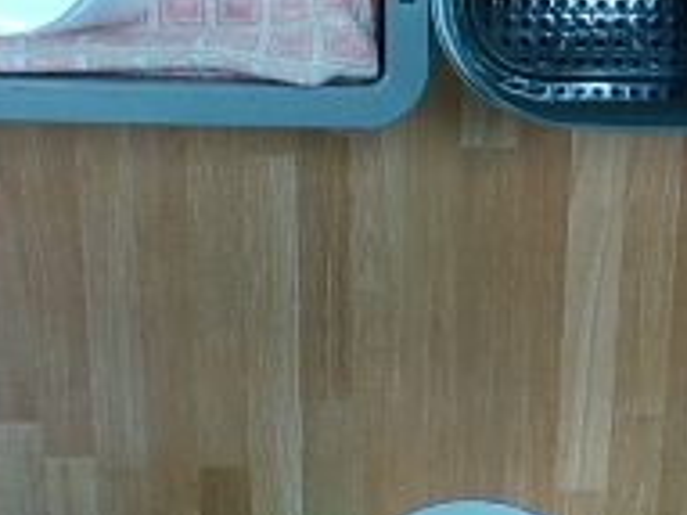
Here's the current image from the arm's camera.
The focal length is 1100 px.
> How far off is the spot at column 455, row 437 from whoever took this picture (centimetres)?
Looks like 57.6 cm.
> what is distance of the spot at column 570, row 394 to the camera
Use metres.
I'd say 0.561 m.
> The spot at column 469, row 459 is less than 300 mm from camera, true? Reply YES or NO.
NO.
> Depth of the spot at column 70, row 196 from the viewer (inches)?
About 22.1 in.
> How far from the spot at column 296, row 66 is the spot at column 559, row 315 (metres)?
Best guess: 0.214 m.
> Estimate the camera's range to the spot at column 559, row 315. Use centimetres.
About 54.9 cm from the camera.
